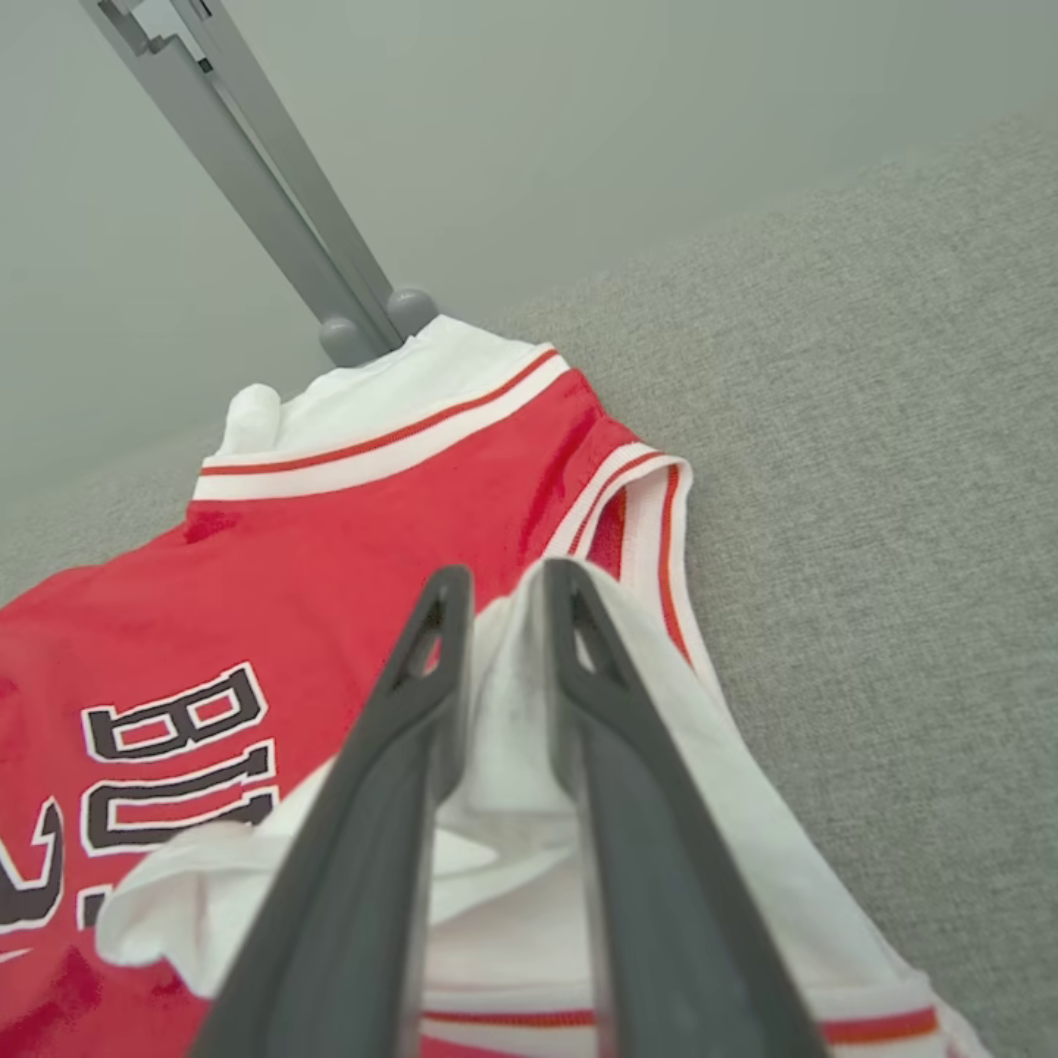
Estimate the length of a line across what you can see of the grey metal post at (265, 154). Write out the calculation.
Actual size ~ 7.6 cm
Edges: (217, 188), (298, 131)
Size in pixels = sqrt((298 - 217)**2 + (188 - 131)**2) = 99 px
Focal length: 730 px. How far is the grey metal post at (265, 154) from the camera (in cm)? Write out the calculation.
Distance from the camera = focal length * actual size / size in pixels = 730 * 7.6 / 99 = 56.0 cm
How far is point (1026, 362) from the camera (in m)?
0.201
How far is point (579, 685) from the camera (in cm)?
7.9
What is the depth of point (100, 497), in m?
0.359
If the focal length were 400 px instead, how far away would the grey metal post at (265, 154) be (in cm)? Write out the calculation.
Distance from the camera = focal length * actual size / size in pixels = 400 * 7.6 / 99 = 30.7 cm
